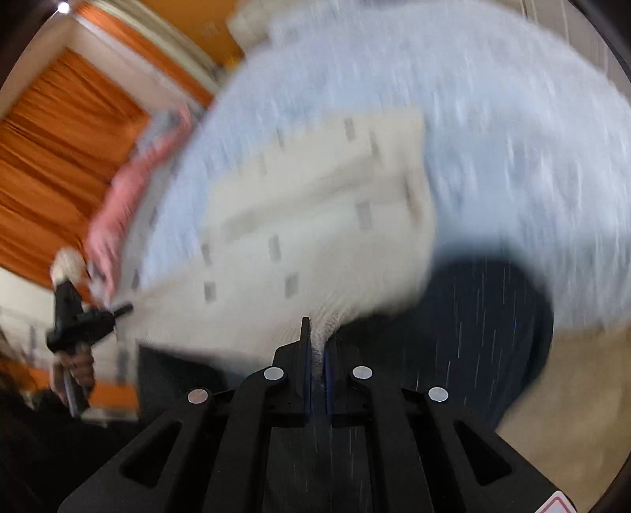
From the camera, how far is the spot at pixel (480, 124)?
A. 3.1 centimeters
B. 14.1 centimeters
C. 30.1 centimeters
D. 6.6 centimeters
C. 30.1 centimeters
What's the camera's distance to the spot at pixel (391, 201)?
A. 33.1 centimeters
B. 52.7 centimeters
A. 33.1 centimeters
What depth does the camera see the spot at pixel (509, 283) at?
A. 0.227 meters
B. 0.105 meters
A. 0.227 meters
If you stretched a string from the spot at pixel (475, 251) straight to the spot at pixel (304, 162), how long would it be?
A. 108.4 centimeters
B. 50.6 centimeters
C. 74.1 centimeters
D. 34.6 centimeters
D. 34.6 centimeters
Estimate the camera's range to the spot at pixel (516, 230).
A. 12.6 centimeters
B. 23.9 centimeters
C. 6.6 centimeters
B. 23.9 centimeters
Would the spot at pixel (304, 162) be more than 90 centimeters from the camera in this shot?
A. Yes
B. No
B. No
